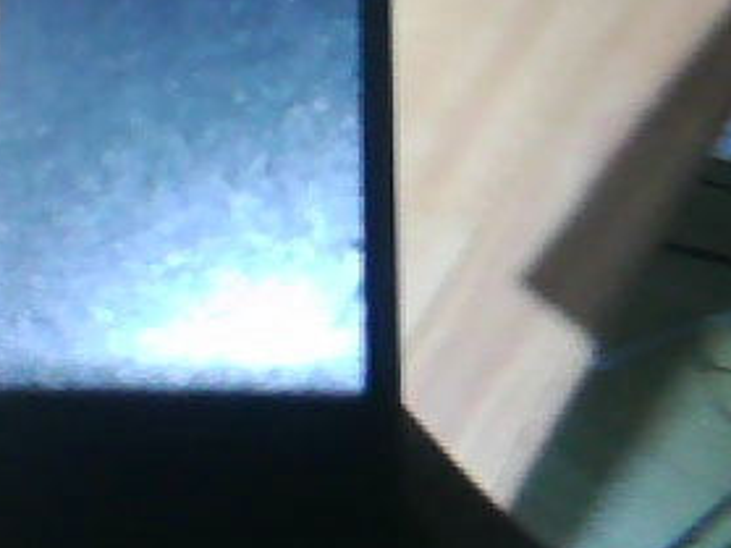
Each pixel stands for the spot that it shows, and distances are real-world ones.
[INFO] point (381, 415) to point (87, 237) dist: 2.4 cm.
[INFO] Distance (point (512, 226), point (533, 439)): 6.2 cm.
[INFO] point (87, 237) depth: 9.3 cm.
[INFO] point (677, 538) camera depth: 115.3 cm.
[INFO] proximity winner point (425, 182) vs point (381, 415): Point (381, 415).
[INFO] depth at point (533, 439): 37.8 cm.
[INFO] camera depth of point (475, 77): 41.2 cm.
